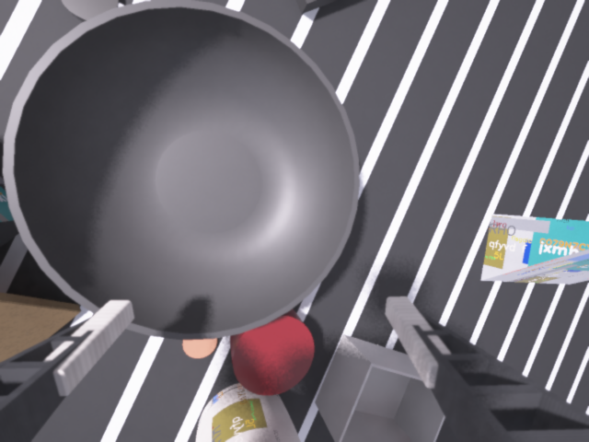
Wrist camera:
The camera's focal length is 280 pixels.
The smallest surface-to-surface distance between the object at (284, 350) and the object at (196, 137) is 1.1 centimeters.
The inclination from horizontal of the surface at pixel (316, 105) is 63°.
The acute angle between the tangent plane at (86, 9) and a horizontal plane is 0°.
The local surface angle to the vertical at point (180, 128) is 88°.
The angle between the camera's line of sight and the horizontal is 72°.
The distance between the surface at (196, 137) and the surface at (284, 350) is 12.8 centimeters.
